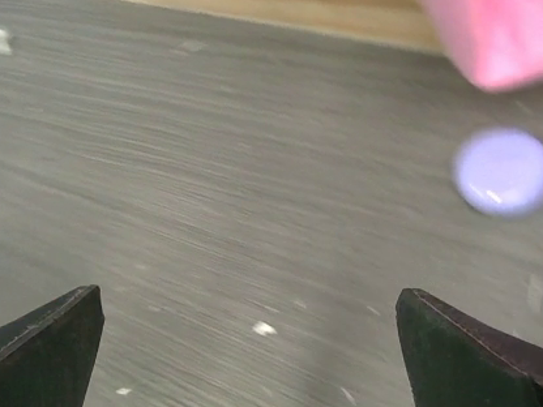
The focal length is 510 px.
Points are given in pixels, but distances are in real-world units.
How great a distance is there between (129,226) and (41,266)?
0.085 meters

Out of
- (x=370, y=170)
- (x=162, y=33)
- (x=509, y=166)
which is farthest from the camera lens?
(x=162, y=33)

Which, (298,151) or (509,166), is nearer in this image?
(509,166)

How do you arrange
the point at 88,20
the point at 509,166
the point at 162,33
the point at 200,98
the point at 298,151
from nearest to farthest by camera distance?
1. the point at 509,166
2. the point at 298,151
3. the point at 200,98
4. the point at 162,33
5. the point at 88,20

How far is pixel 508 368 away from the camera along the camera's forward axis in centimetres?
8.6

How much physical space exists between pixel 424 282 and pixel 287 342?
0.088 m

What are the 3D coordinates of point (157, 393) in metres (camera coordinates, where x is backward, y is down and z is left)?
(-0.322, 0.123, 0.074)

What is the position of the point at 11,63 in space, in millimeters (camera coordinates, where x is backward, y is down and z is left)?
(-504, -138, 257)

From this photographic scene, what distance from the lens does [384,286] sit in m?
0.299

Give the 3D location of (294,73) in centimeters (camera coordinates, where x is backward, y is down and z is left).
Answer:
(-37.8, -9.3, -1.6)

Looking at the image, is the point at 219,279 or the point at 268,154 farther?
the point at 268,154

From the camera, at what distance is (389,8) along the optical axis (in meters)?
0.323

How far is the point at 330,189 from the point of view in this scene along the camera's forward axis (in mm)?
333

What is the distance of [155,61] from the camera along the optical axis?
17.04 inches

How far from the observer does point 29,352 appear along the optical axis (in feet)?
0.331

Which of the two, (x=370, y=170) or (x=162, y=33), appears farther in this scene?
(x=162, y=33)

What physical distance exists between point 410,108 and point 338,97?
5.0 centimetres

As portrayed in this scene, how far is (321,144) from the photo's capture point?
1.142 feet

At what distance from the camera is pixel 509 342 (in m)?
0.100

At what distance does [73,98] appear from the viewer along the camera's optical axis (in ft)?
1.486

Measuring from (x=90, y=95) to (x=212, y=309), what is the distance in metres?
0.232

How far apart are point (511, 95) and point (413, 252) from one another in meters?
0.112

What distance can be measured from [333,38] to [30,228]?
0.282 m
